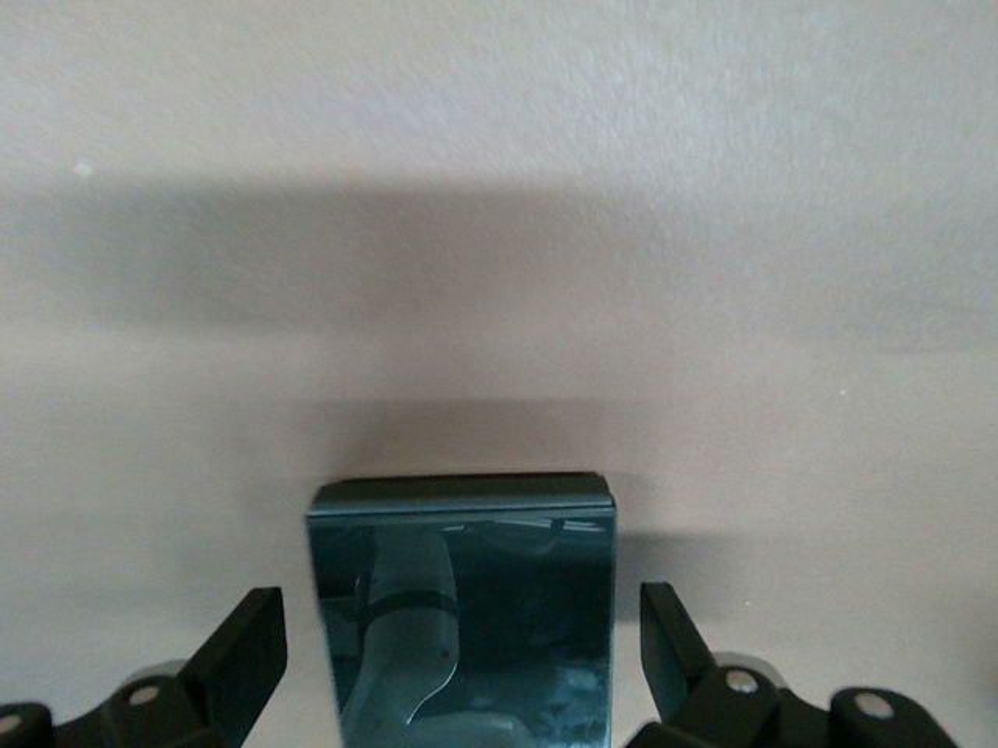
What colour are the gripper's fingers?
The gripper's fingers are black.
Is the spot at (x=462, y=608) less than 50 millimetres away from the gripper tips or not? Write 1 for yes and 0 for no.
1
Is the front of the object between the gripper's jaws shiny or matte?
Shiny, with reflections
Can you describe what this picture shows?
A dark, glossy, boxy object sits on a plain pale surface between the two black fingers of a gripper, with soft shadows around it.
